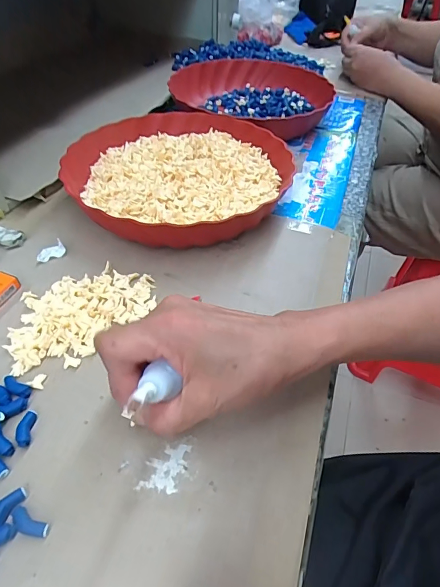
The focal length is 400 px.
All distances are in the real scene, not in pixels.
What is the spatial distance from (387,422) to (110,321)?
0.971 metres

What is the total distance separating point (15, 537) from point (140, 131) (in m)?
0.444

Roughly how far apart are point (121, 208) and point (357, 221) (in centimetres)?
26.2

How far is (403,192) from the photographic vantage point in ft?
2.631

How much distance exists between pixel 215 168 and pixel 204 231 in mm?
126

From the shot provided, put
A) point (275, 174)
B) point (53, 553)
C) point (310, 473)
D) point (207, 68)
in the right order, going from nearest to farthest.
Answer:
point (53, 553) → point (310, 473) → point (275, 174) → point (207, 68)

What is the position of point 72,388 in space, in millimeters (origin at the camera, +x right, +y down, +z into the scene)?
(-106, 69, 290)

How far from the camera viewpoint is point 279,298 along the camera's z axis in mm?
358

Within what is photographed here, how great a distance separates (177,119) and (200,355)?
39.3 cm

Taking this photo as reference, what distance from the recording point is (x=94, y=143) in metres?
0.476

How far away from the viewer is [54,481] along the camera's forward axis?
244 mm

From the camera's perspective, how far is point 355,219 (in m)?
0.463

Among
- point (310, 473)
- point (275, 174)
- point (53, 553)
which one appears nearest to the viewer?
point (53, 553)

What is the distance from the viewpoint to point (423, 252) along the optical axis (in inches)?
33.90

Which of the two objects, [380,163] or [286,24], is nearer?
[380,163]

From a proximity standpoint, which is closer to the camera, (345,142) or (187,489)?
(187,489)

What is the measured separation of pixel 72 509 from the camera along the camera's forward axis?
23.4 cm

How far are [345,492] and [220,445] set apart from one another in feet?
0.525

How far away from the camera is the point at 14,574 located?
21.1cm

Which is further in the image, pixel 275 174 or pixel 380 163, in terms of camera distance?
pixel 380 163

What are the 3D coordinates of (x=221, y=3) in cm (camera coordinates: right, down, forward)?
(0.4, -52.6, 72.8)

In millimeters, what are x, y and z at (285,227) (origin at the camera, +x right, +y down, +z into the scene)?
(70, -71, 431)

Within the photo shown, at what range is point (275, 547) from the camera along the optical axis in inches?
9.07
